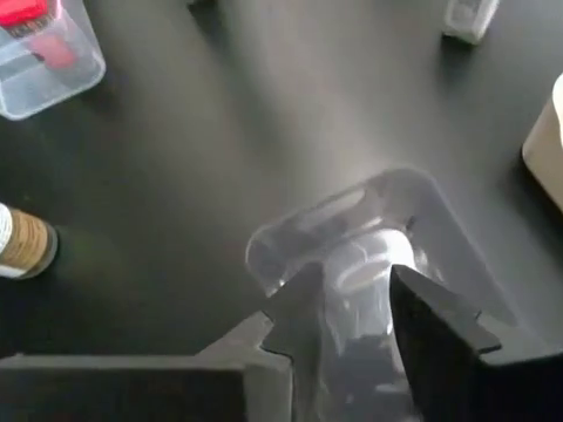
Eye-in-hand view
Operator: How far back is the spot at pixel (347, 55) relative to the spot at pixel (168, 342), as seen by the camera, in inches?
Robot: 2.5
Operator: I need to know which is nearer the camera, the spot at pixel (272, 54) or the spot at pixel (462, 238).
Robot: spot at pixel (462, 238)
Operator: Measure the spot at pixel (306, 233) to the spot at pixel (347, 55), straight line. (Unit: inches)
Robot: 8.7
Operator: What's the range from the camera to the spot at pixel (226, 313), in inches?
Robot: 13.2
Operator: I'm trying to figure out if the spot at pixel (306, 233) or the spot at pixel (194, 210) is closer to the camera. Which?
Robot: spot at pixel (306, 233)
